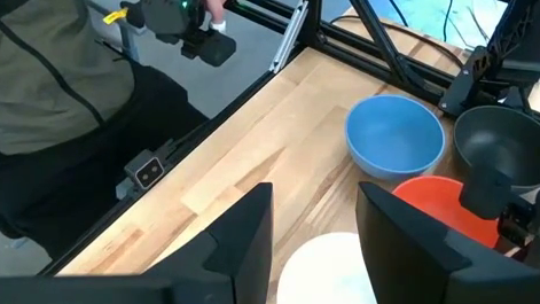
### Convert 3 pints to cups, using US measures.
6 cups

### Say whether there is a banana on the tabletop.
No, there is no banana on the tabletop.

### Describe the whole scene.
A black gripper reaches over a light wooden tabletop with several bowls and a round white item on it. A black metal frame runs along the far side of the table. A person in an olive-grey top and dark trousers is on the left, next to the table.

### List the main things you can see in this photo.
There are blue, orange-red and dark bowls, a round white item, a wooden tabletop, a black metal frame, black gripper jaws and part of a person.

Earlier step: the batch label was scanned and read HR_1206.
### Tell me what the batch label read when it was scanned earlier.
The batch label read HR_1206.

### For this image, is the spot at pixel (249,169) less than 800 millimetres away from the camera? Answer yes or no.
Yes

